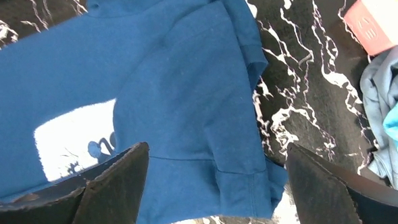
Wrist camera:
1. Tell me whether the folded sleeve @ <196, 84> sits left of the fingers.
yes
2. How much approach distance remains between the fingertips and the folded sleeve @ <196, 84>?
approximately 0.152 m
